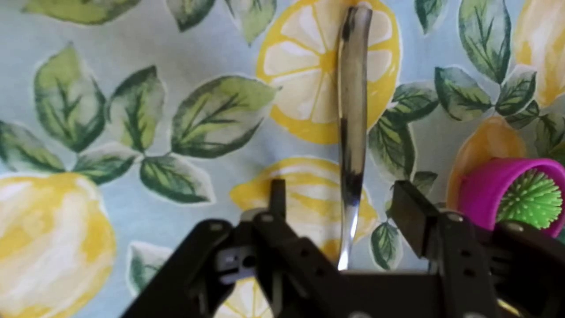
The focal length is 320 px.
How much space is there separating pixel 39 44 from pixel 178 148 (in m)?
0.065

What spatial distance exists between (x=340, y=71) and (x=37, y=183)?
0.476 ft

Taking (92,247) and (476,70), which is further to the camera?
(476,70)

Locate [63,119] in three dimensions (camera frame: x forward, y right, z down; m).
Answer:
(0.134, -0.091, -0.017)

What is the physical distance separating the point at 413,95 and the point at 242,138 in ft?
0.320

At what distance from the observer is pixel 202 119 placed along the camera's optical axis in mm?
150

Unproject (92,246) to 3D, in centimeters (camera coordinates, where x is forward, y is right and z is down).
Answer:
(14.9, -8.8, 4.0)

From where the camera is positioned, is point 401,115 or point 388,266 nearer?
point 401,115

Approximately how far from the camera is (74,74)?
132 mm

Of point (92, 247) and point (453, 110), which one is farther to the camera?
point (453, 110)

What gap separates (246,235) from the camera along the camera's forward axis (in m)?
0.120

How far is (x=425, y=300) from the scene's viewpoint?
0.085 metres

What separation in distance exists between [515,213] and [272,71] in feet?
0.514

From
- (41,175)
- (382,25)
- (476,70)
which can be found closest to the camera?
(41,175)

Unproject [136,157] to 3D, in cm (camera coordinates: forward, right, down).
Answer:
(14.6, -6.6, -0.1)

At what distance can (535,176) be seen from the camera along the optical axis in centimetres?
18.2

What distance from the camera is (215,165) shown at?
15.7 cm

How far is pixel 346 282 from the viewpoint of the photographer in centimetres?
8.1

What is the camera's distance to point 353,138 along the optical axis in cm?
16.9

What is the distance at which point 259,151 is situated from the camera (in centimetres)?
16.2

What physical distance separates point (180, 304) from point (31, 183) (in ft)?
0.329

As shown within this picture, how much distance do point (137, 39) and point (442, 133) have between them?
0.167 meters

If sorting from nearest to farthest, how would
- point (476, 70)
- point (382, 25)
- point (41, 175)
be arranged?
point (41, 175)
point (382, 25)
point (476, 70)
